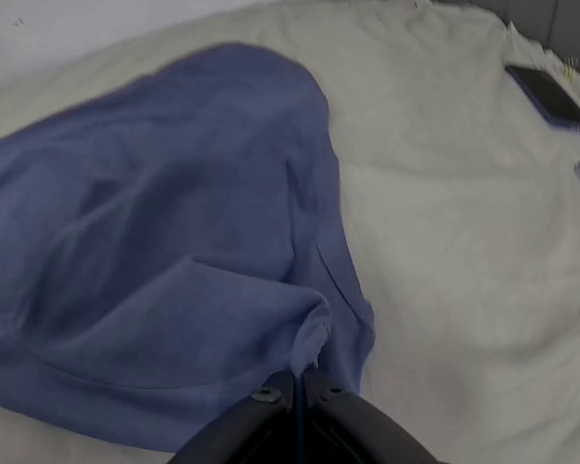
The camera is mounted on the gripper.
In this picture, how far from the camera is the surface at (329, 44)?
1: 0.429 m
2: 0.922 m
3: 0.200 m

1

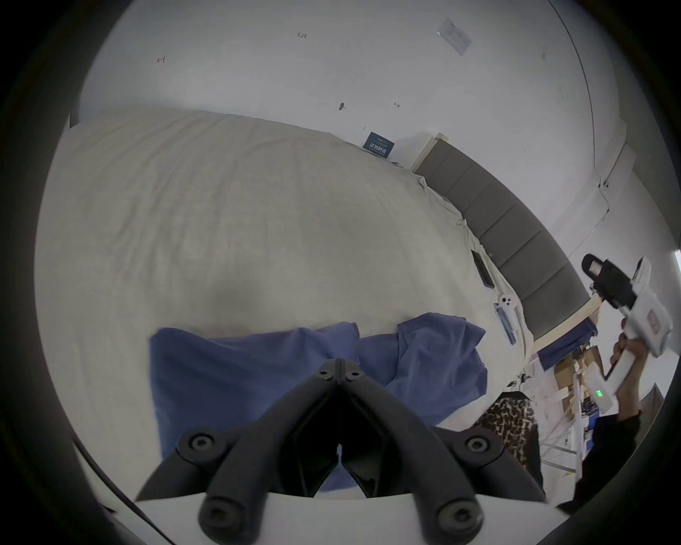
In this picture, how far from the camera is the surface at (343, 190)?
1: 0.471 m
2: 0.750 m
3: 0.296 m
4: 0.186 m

1

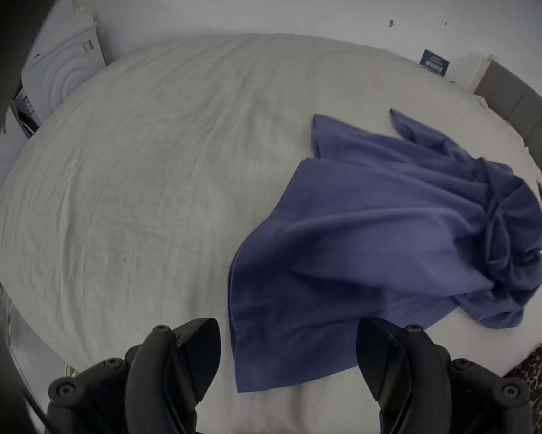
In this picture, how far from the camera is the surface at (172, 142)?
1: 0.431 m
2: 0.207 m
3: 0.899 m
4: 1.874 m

2

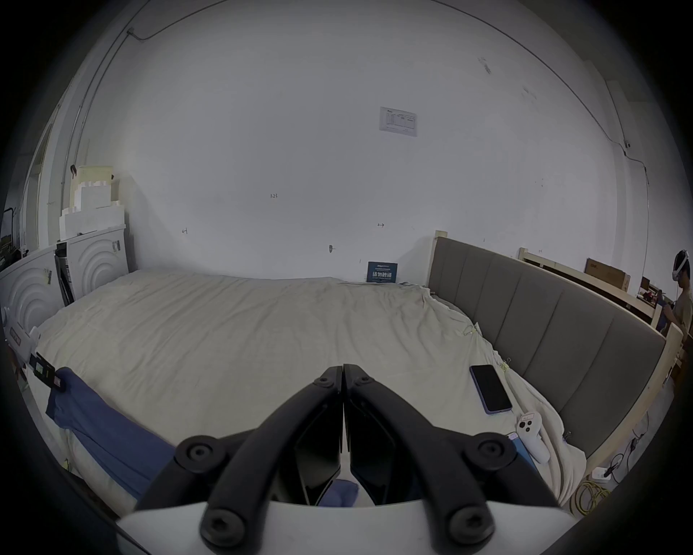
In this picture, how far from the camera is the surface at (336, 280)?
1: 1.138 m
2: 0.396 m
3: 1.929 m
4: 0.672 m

1

